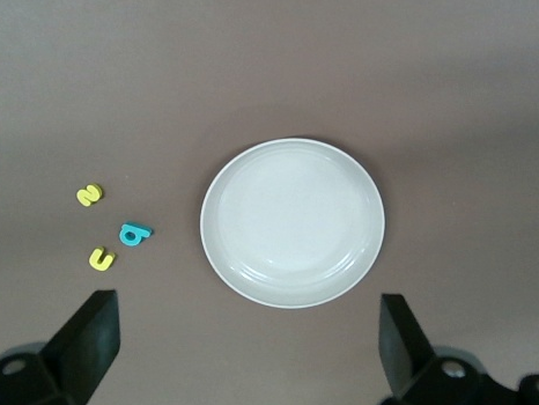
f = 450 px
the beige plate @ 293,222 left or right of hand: right
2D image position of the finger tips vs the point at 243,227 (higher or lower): lower
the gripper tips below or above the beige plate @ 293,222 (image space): below
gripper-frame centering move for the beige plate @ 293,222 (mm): 26 right; 71 down
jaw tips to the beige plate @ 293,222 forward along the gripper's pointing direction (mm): 332
